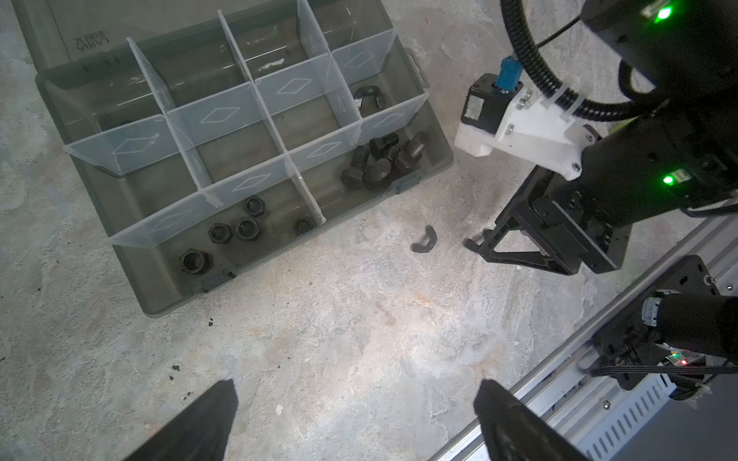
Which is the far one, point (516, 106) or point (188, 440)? Point (516, 106).
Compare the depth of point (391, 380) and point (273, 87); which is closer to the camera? Point (273, 87).
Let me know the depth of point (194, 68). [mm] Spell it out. Two hundred fifty millimetres.
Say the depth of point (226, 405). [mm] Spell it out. Eighty-five millimetres.
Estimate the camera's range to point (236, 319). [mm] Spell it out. Two hundred forty-nine millimetres.
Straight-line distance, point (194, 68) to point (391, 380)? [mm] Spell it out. Three hundred fifty-three millimetres.
